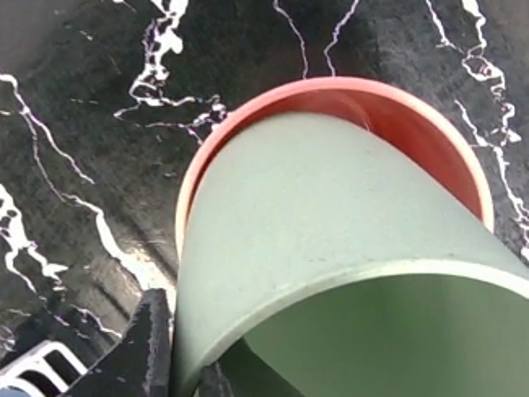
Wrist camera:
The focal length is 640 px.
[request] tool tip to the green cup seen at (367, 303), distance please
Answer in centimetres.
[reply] 5.9 cm
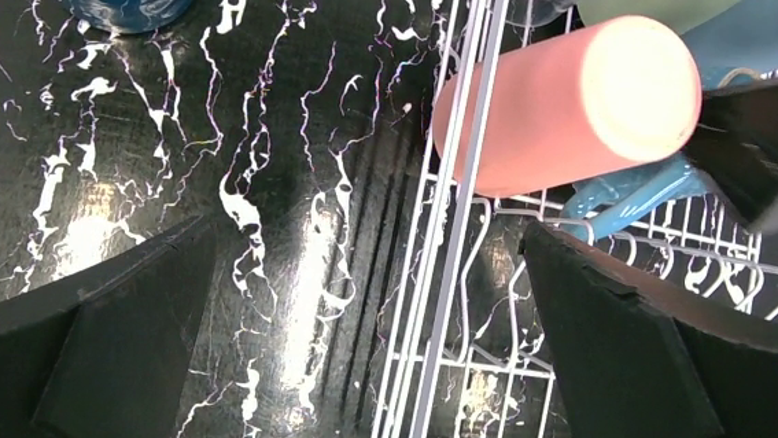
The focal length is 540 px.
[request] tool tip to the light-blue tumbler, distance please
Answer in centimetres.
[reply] 32.2 cm
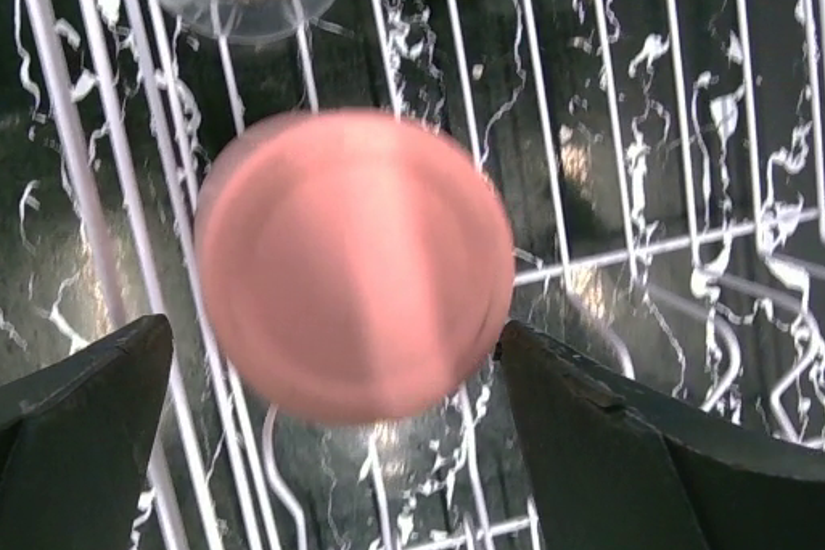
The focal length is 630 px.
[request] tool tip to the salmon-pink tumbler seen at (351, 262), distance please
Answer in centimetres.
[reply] 3.9 cm
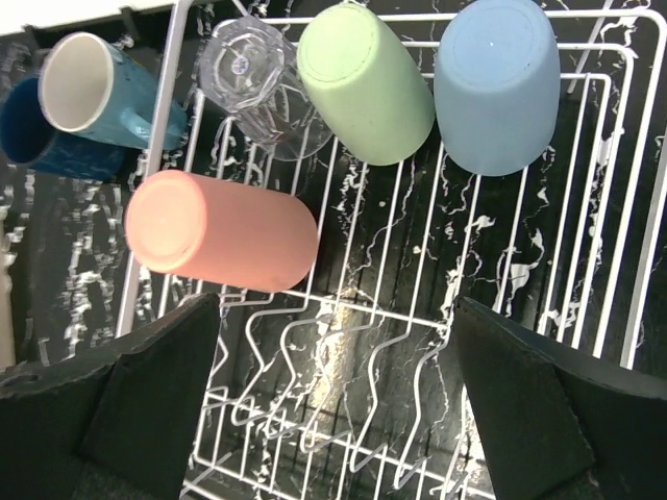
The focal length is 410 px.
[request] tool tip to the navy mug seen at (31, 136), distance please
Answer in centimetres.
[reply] 43.7 cm
